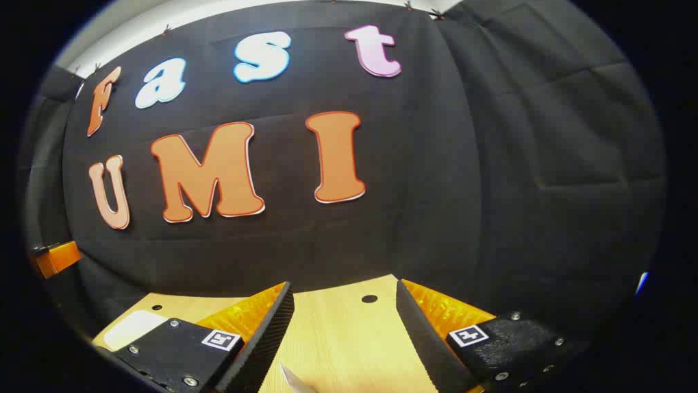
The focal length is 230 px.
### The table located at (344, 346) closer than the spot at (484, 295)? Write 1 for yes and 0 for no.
1

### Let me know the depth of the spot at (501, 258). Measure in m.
The spot at (501, 258) sits about 0.645 metres away.

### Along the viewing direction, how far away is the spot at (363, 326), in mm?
That's 499 millimetres.

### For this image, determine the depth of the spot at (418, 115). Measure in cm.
Roughly 73.5 centimetres from the viewpoint.

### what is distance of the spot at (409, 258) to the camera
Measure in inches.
Maybe 31.4 inches.

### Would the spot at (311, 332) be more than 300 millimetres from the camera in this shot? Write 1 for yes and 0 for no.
1

